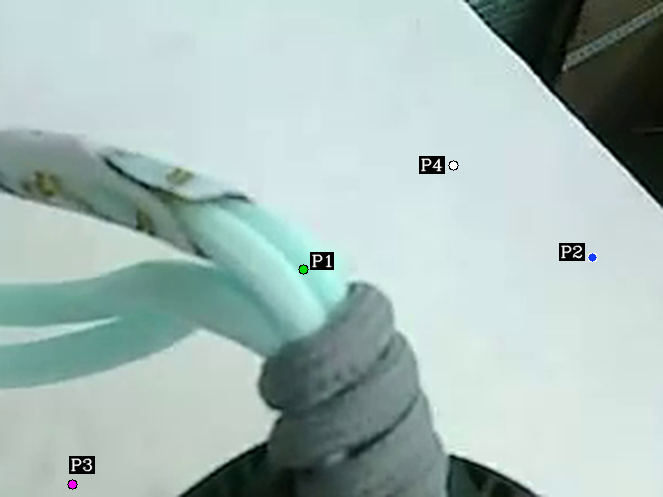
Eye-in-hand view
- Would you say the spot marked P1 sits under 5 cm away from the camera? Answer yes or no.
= no
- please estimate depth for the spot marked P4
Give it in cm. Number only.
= 50.4
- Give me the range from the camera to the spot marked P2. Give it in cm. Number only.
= 48.7
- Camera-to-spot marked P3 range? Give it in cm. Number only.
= 37.7
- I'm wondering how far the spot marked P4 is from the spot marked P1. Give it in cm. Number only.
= 39.7
